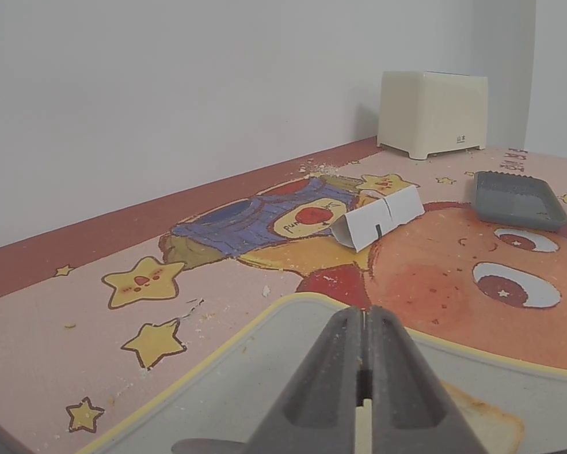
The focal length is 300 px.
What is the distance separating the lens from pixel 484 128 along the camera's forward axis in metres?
0.515

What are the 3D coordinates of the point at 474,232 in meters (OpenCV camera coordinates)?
(0.183, 0.012, 0.255)

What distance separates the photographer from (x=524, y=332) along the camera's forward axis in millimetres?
145

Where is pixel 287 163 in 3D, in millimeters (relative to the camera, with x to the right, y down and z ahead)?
(5, -104, 495)

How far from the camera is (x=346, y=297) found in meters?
0.205

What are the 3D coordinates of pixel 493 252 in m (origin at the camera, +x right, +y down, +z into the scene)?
(0.179, 0.030, 0.223)

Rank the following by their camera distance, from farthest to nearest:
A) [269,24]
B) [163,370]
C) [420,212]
[269,24] → [420,212] → [163,370]

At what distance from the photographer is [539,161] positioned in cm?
44.8

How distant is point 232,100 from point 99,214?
0.748ft

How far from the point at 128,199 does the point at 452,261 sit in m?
0.356

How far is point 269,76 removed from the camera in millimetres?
429

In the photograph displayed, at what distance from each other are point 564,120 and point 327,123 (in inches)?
43.93

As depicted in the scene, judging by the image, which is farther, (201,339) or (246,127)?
(246,127)

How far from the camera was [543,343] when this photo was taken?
13.4cm

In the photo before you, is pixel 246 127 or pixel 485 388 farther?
pixel 246 127

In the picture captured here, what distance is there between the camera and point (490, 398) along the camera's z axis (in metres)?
0.115

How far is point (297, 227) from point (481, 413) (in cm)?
22.1

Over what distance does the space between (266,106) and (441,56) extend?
82.6 cm

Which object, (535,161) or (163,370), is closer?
(163,370)

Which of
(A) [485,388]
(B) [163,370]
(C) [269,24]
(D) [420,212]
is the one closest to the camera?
(A) [485,388]

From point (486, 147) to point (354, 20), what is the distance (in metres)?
0.414

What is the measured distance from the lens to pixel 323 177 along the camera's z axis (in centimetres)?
43.2

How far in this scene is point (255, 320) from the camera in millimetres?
189
